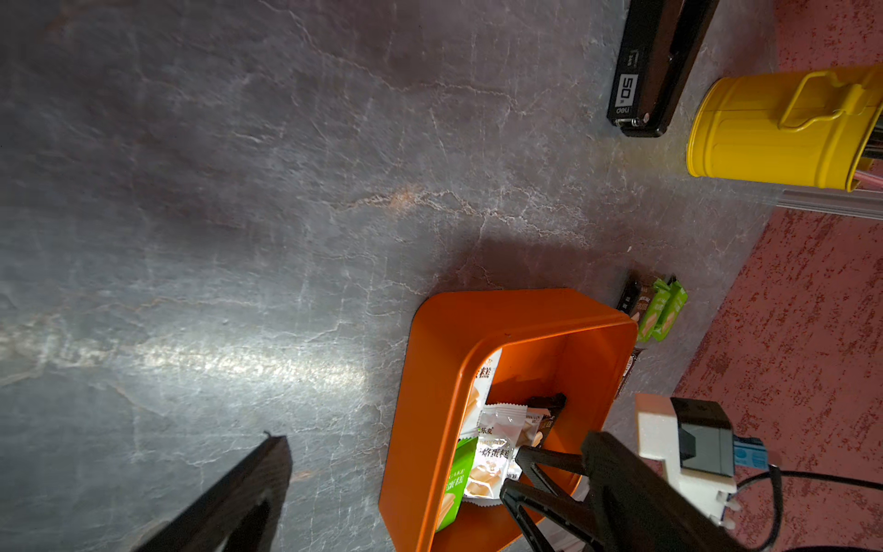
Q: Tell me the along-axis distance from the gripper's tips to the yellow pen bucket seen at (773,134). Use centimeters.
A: That'd be 22.2 cm.
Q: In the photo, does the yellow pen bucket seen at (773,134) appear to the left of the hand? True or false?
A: false
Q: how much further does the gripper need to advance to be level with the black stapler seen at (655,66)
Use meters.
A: 0.184 m ahead.
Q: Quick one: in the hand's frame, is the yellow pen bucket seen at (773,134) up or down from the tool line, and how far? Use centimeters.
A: It's 6.8 cm up in the gripper's frame.
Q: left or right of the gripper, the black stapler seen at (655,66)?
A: Right.
